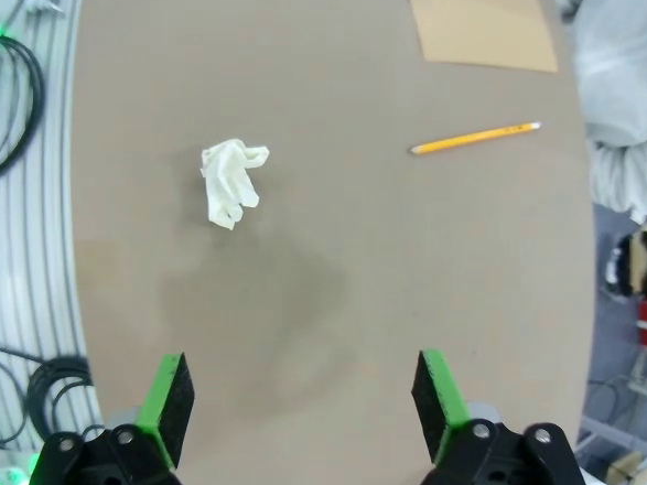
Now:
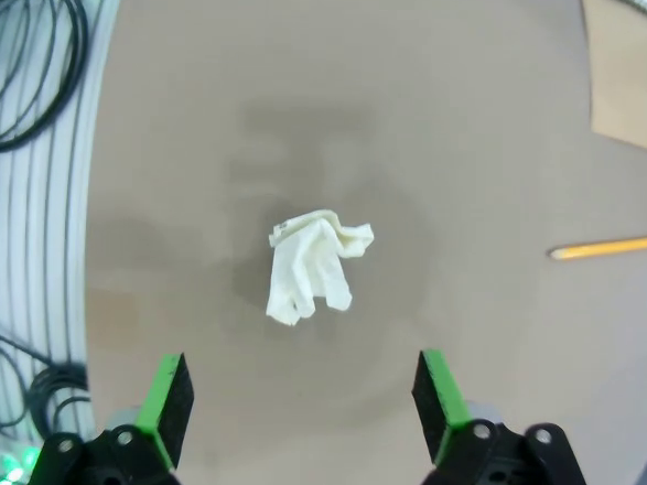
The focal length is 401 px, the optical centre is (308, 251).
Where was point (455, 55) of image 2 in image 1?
[306, 34]
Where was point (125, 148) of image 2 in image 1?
[94, 136]
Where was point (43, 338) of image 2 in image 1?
[33, 338]
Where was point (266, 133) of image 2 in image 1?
[188, 108]
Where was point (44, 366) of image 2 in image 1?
[37, 365]
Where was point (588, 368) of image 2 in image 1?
[480, 239]
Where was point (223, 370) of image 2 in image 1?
[185, 282]
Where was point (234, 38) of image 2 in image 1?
[158, 52]
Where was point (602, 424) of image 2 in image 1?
[519, 291]
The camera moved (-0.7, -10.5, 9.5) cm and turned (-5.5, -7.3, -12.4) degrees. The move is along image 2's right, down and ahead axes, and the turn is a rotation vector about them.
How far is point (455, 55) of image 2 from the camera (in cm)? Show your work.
In image 1: (306, 34)
Lens distortion: too large to triangulate
Estimated depth: about 23.0 cm
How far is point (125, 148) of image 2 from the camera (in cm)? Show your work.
In image 1: (94, 136)
Lens distortion: too large to triangulate
Estimated depth: about 23.1 cm
